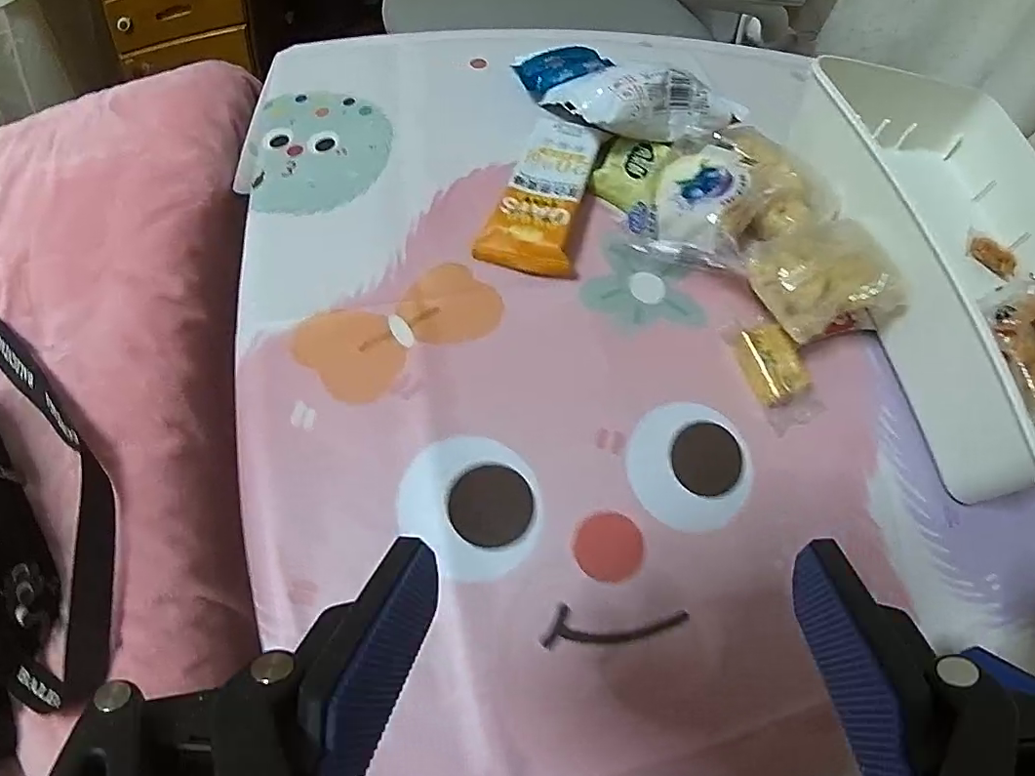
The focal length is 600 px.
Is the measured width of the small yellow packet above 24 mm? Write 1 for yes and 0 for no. 1
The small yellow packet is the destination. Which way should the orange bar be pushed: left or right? right
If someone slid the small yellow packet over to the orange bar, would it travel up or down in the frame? up
